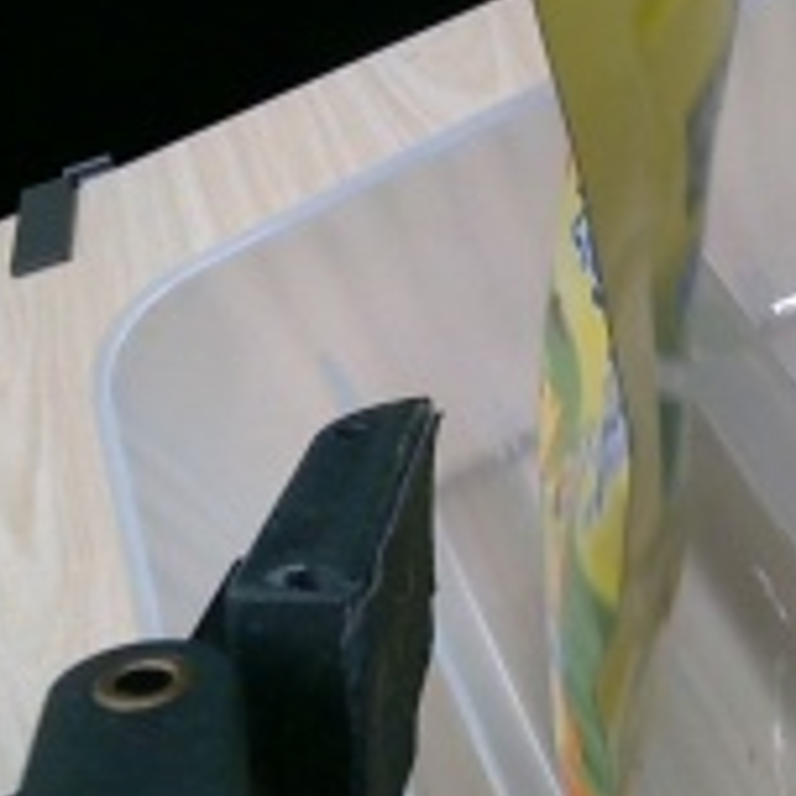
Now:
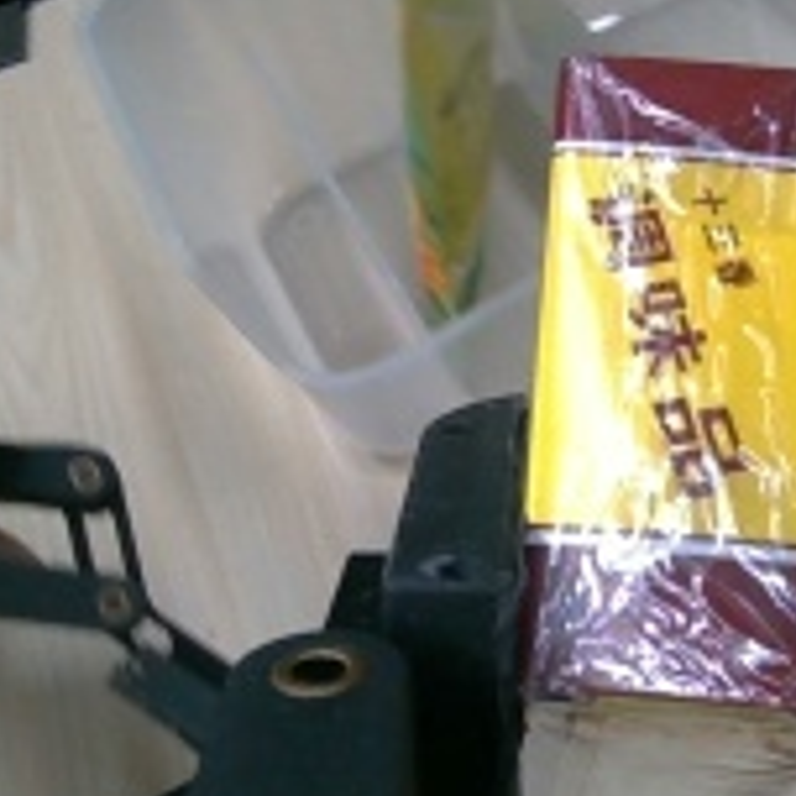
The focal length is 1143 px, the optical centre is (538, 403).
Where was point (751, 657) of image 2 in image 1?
out of view
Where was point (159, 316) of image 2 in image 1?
hidden
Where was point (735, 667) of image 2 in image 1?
out of view
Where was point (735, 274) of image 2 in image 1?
out of view
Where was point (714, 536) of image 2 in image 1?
out of view
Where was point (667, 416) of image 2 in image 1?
out of view
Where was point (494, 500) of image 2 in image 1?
on the gripper
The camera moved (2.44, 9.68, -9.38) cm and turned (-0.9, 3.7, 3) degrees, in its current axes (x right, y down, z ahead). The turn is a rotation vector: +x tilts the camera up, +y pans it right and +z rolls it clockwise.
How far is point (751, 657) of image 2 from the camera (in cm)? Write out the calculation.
In image 1: out of view, so can't triangulate
Depth: about 7.7 cm
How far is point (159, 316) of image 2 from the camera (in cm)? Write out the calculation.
In image 1: hidden, so can't triangulate
Depth: about 37.2 cm
